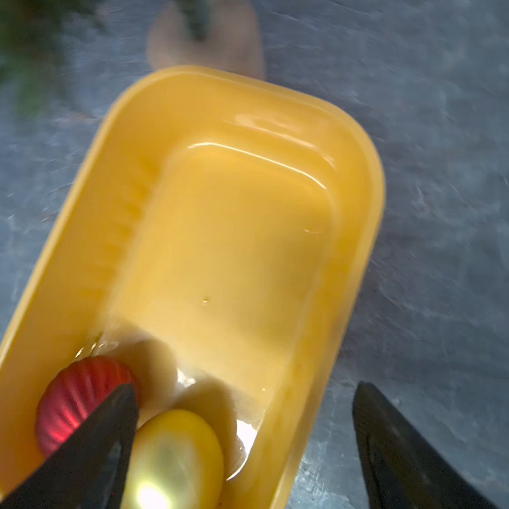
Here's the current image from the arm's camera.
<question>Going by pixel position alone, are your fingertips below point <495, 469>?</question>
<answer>No.</answer>
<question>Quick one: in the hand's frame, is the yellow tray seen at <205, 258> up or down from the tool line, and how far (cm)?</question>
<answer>The up/down offset of the yellow tray seen at <205, 258> from the tool axis, in the gripper's own frame, is 2.8 cm down.</answer>
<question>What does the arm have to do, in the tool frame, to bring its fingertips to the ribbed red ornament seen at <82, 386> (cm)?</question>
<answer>Move 9.4 cm to the left, 6.5 cm down and 5.6 cm forward.</answer>
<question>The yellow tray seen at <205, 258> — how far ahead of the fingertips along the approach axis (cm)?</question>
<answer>Close to 12.7 cm.</answer>
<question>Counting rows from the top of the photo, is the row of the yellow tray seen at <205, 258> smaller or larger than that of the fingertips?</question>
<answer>The row number is smaller for the yellow tray seen at <205, 258>.</answer>
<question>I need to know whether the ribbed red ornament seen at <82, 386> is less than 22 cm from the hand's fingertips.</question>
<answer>yes</answer>
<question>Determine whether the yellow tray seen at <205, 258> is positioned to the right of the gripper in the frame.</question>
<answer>no</answer>
